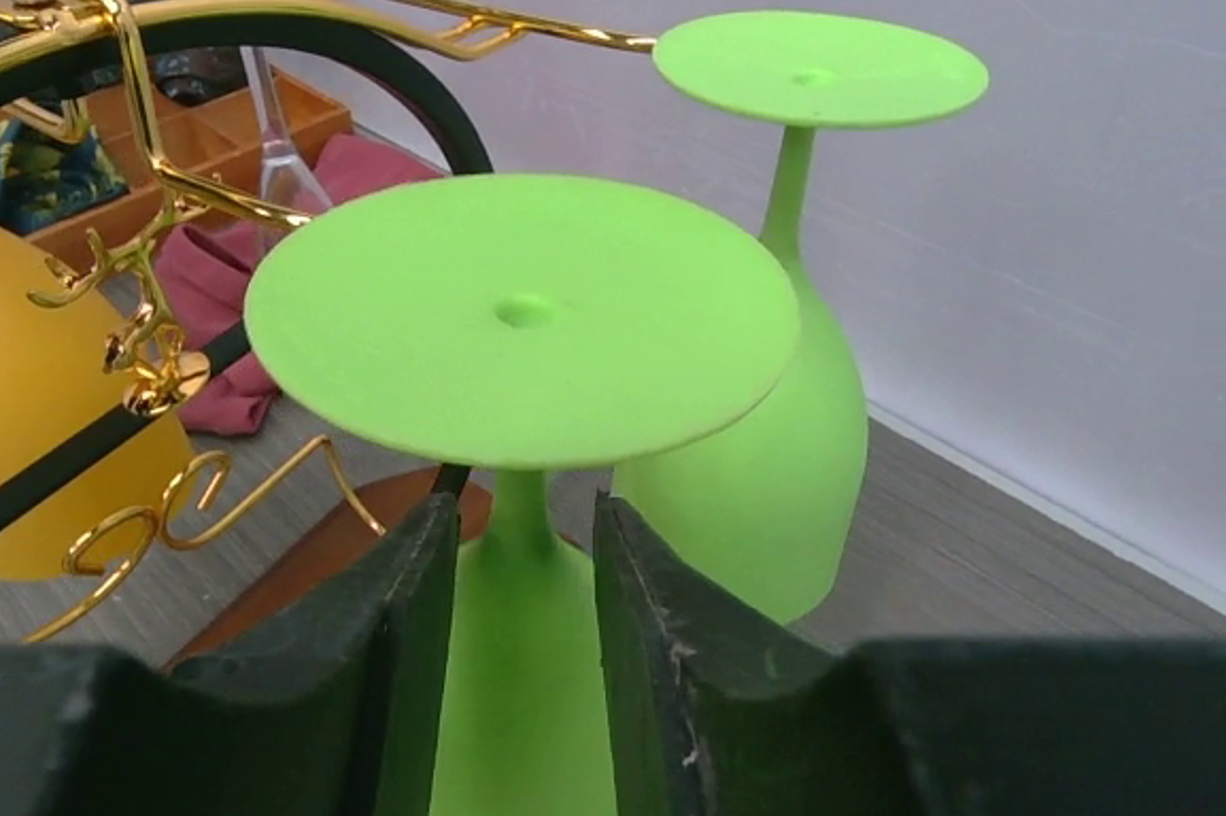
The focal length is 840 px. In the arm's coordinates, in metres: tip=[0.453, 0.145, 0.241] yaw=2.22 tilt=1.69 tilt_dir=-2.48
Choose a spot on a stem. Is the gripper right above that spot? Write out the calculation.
Stem: at (785, 181)
Where the gripper would land: (522, 513)
Error right in the picture ≈ 0.063 m
Error up in the picture ≈ 0.095 m
Picture right, in the arm's axes = (cos(yaw), sin(yaw)) = (cos(2.22), sin(2.22)) = (-0.605, 0.797)
Picture up, in the arm's axes = (-sin(yaw), cos(yaw)) = (-0.797, -0.605)
Move = error right · picture right + error up · picture up = 0.063 · (-0.605, 0.797) + 0.095 · (-0.797, -0.605) = (-0.114, -0.007) m
New position = tip + move = (0.453, 0.145) + (-0.114, -0.007) = (0.339, 0.138) m
Length of the move = √((-0.114)² + (-0.007)²) = 0.114 m
Lined up (within 0.02 m)? 0.114 ≥ 0.02, so no
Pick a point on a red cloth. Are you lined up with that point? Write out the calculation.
Red cloth: at (202, 266)
Where the gripper would land: (522, 513)
Error right in the picture ≈ -0.190 m
Error up in the picture ≈ 0.320 m
Picture right, in the arm's axes = (cos(yaw), sin(yaw)) = (cos(2.22), sin(2.22)) = (-0.605, 0.797)
Picture up, in the arm's axes = (-sin(yaw), cos(yaw)) = (-0.797, -0.605)
Move = error right · picture right + error up · picture up = -0.190 · (-0.605, 0.797) + 0.320 · (-0.797, -0.605) = (-0.140, -0.345) m
New position = tip + move = (0.453, 0.145) + (-0.140, -0.345) = (0.313, -0.200) m
Length of the move = √((-0.140)² + (-0.345)²) = 0.372 m
Lined up (within 0.02 m)? 0.372 ≥ 0.02, so no
